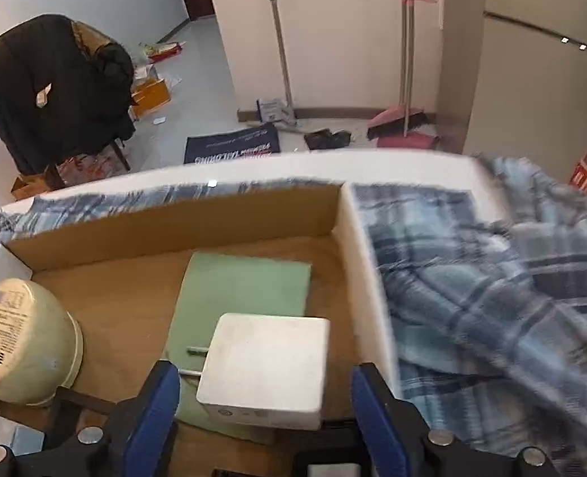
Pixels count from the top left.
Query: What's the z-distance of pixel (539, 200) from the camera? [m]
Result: 0.197 meters
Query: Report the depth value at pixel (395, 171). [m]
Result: 0.255 meters
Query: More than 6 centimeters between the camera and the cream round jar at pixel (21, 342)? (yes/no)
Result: Yes
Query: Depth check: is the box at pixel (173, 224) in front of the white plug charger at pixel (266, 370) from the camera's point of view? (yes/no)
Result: No
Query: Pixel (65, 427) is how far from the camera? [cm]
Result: 13.4 centimeters
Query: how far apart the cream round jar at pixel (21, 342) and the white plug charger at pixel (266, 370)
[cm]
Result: 12.4 centimeters
